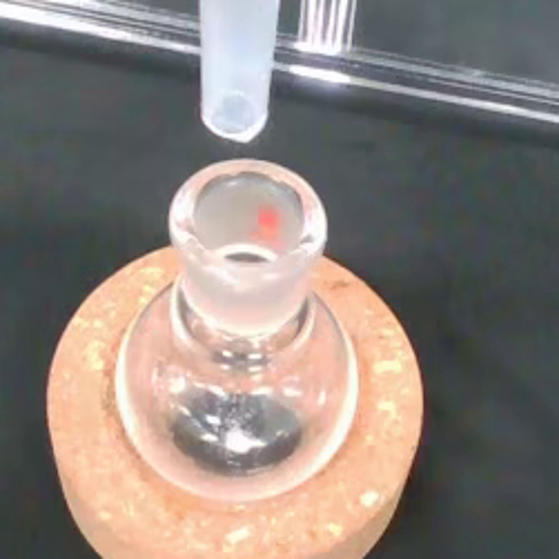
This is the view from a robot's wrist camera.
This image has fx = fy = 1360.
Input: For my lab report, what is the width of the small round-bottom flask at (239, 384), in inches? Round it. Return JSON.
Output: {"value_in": 2}
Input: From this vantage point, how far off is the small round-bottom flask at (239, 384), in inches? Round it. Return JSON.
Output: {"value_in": 10}
